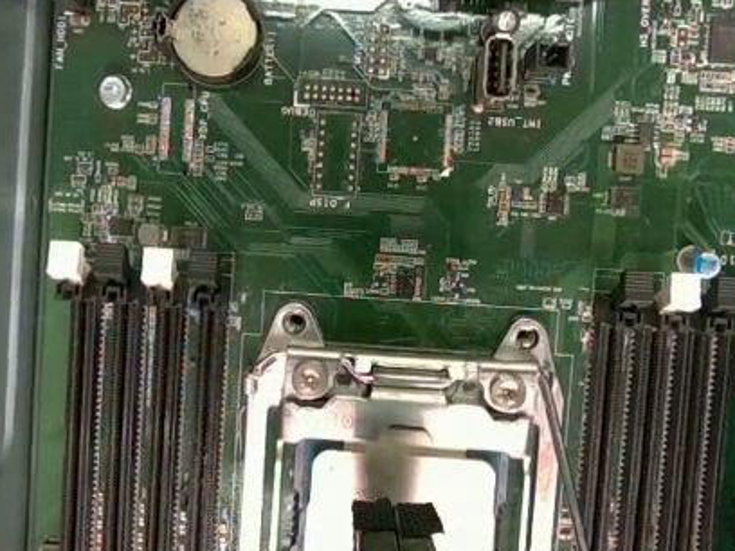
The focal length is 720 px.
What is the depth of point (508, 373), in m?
0.167
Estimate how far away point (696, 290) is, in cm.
15.3
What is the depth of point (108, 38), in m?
0.170
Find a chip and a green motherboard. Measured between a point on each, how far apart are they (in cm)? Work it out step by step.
Chip: pixel (730, 31), depth ≈ 16.9 cm
Green motherboard: pixel (734, 116), depth ≈ 17.0 cm
Difference in the image plane ≈ 2.0 cm
Depth difference = 17.0 - 16.9 = 0.1 cm
Straight-line distance = sqrt(difference in the image plane^2 + depth difference^2) = sqrt(2.0^2 + 0.1^2) = 2.0 cm
